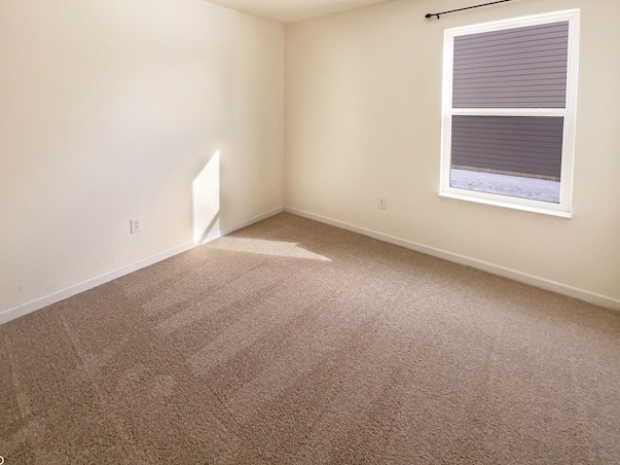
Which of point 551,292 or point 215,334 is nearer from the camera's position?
point 215,334

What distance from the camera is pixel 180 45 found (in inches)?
142

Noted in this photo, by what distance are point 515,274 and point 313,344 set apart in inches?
76.5

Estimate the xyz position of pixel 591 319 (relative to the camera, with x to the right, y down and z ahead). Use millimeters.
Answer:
(1924, 593, 2785)

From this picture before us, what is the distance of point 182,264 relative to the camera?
367 centimetres

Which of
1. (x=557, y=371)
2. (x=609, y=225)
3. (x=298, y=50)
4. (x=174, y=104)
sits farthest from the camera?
(x=298, y=50)

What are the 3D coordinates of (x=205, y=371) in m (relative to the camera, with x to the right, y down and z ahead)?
(-0.58, 0.77, 2.21)

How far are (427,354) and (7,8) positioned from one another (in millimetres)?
3318

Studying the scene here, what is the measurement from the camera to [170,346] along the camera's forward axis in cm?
245

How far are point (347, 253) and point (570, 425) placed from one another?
7.76ft

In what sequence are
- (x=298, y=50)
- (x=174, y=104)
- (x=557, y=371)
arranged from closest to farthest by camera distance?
(x=557, y=371), (x=174, y=104), (x=298, y=50)

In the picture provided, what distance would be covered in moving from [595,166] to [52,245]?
3.92m

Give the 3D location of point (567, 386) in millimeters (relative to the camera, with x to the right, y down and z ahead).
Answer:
(1339, 801, 2126)

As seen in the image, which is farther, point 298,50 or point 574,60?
point 298,50

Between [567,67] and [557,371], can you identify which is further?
[567,67]

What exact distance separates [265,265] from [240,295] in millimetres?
613

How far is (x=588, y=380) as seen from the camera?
7.14 ft

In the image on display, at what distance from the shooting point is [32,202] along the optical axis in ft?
9.01

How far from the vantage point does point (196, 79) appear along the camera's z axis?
12.6 feet

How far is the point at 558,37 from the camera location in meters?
2.97

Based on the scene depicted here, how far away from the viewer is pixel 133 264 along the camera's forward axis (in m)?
3.51

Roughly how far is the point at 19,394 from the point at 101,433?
1.98 ft

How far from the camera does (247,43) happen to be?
14.3 feet
